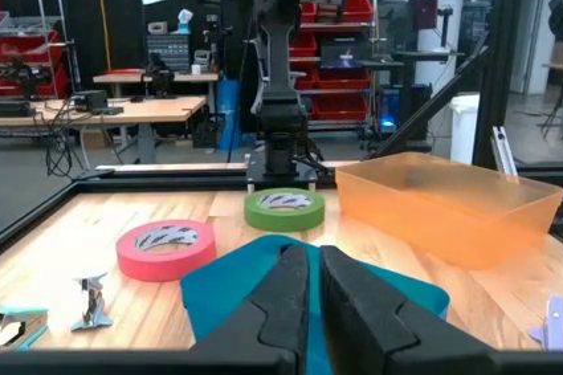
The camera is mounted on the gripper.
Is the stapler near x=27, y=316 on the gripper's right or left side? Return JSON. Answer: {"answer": "left"}
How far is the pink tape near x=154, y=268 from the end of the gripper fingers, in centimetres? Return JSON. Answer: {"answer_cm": 39.2}
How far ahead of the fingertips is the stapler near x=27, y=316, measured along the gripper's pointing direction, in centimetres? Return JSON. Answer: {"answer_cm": 24.4}
